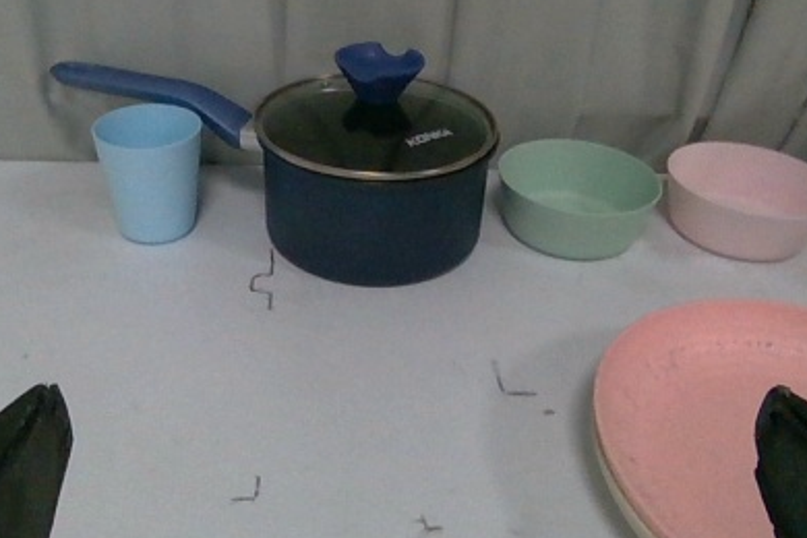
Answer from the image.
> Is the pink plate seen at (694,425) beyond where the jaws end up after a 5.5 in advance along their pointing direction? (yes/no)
yes
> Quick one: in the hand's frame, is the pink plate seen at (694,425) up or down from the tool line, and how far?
The up/down offset of the pink plate seen at (694,425) from the tool axis, in the end effector's frame, is 24.6 cm down.
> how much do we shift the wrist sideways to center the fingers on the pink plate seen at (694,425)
The lateral shift required before the jaws line up with the pink plate seen at (694,425) is 19.2 cm right.
